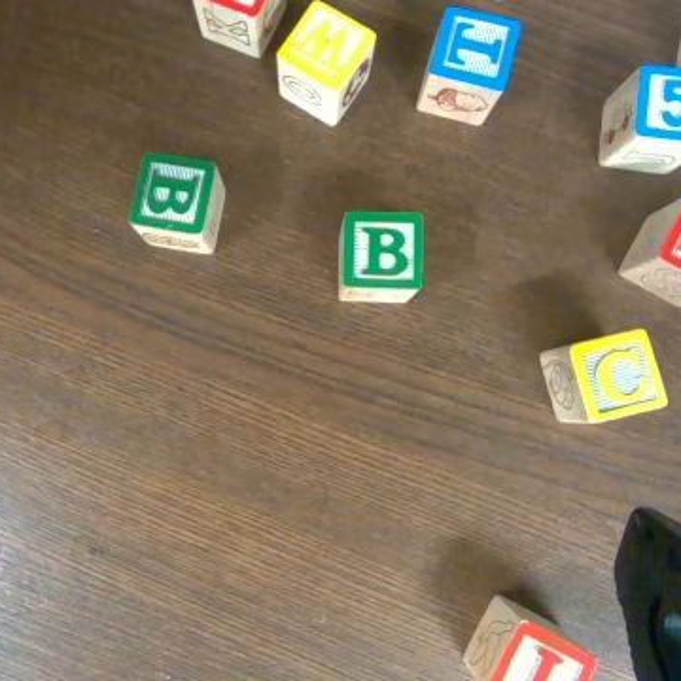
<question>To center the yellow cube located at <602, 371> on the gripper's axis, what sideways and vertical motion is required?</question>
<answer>right: 120 mm; down: 36 mm</answer>
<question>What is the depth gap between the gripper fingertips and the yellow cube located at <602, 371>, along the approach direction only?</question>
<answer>126 mm</answer>
